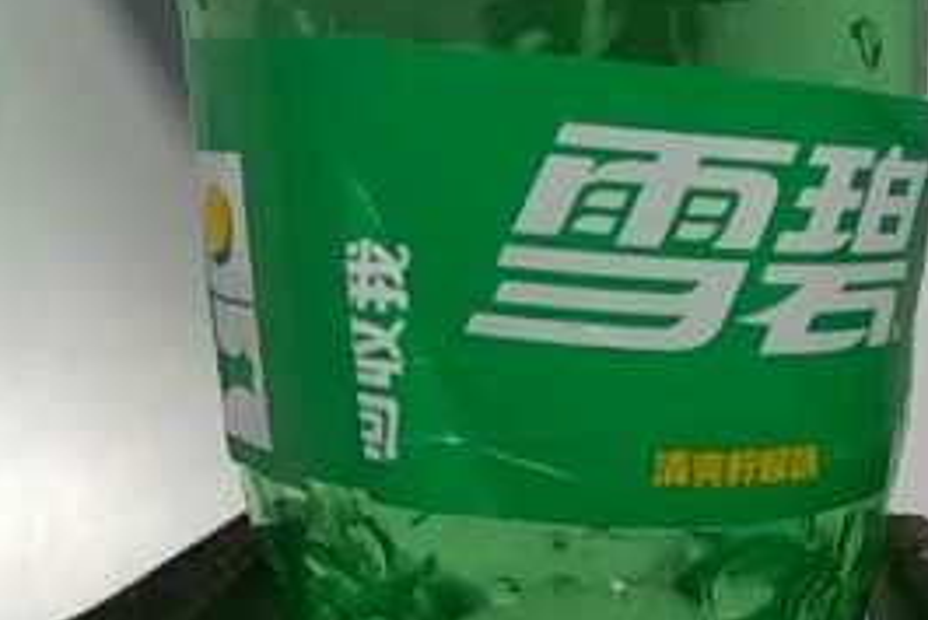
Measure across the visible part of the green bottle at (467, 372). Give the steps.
Actual size ≈ 5.6 cm
Endpoints: (222, 391), (910, 338)
Size in the image = sqrt((910 - 222)^2 + (391 - 338)^2) = 690 px
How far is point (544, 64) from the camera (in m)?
0.091
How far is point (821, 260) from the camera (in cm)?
10.0
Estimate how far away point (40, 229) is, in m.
0.394
